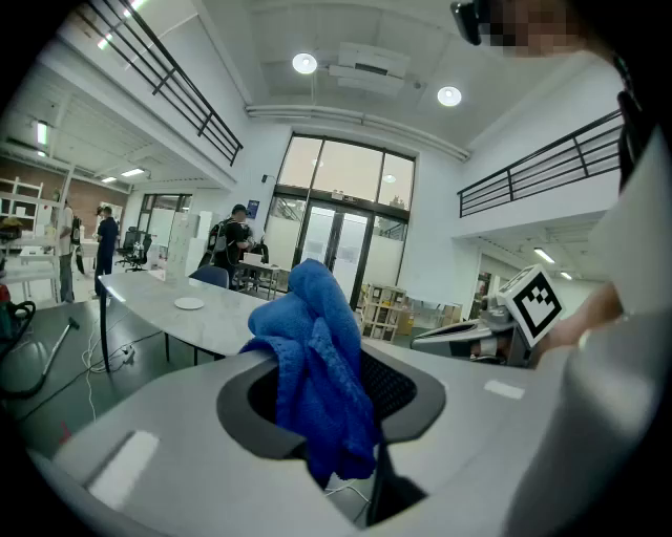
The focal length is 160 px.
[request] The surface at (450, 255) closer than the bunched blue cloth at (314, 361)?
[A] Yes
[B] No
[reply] B
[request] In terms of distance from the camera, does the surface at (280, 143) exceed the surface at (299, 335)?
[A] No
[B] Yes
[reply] B
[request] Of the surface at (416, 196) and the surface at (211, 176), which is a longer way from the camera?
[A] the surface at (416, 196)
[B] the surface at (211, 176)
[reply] A
